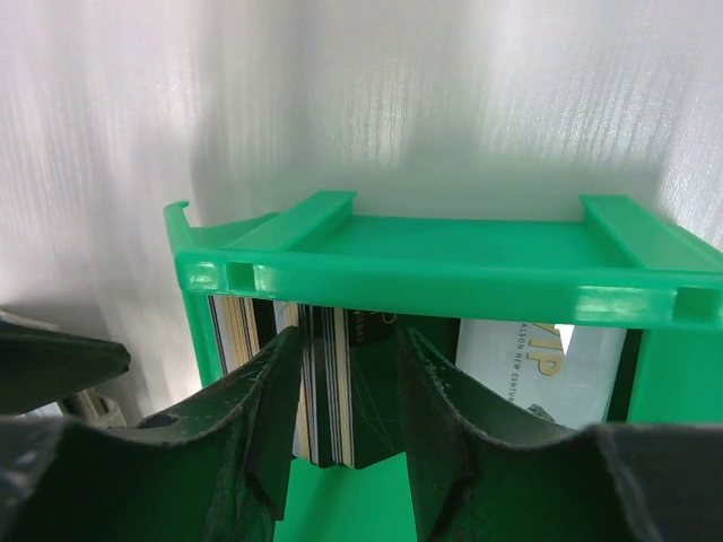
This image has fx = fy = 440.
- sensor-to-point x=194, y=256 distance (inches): 4.1
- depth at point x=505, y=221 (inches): 6.0
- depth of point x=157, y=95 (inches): 6.7
